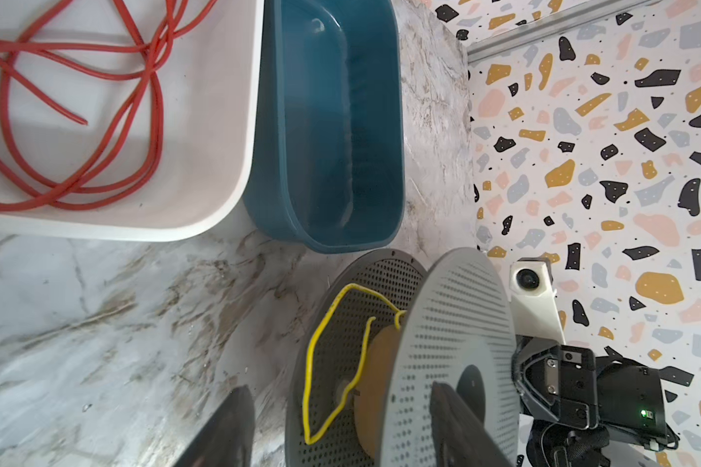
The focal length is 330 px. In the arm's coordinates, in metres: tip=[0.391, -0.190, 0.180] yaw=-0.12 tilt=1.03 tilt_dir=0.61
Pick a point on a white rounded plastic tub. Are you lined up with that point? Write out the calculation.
White rounded plastic tub: at (191, 194)
Where the gripper would land if it went straight down: (121, 338)
Gap right in the image ≈ 0.018 m
Gap up in the image ≈ 0.079 m
Image right, in the arm's axes = (cos(yaw), sin(yaw)) = (cos(-0.12), sin(-0.12)) = (0.993, -0.120)
Image up, in the arm's axes = (-sin(yaw), cos(yaw)) = (0.120, 0.993)
Move = gap right * image right + gap up * image up = 0.018 * (0.993, -0.120) + 0.079 * (0.120, 0.993) = (0.027, 0.076) m
Goal = tip + move = (0.391, -0.190) + (0.027, 0.076) = (0.418, -0.114) m
Length of the move = sqrt(0.027^2 + 0.076^2) = 0.081 m
Lined up (within 0.02 m)? 0.081 >= 0.02, so no
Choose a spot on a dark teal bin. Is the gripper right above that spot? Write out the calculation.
Dark teal bin: at (323, 196)
Where the gripper would land if it went straight down: (121, 338)
Gap right in the image ≈ 0.167 m
Gap up in the image ≈ 0.105 m
Image right, in the arm's axes = (cos(yaw), sin(yaw)) = (cos(-0.12), sin(-0.12)) = (0.993, -0.120)
Image up, in the arm's axes = (-sin(yaw), cos(yaw)) = (0.120, 0.993)
Move = gap right * image right + gap up * image up = 0.167 * (0.993, -0.120) + 0.105 * (0.120, 0.993) = (0.178, 0.084) m
Goal = tip + move = (0.391, -0.190) + (0.178, 0.084) = (0.569, -0.106) m
Length of the move = sqrt(0.178^2 + 0.084^2) = 0.197 m
Lined up (within 0.02 m)? 0.197 >= 0.02, so no
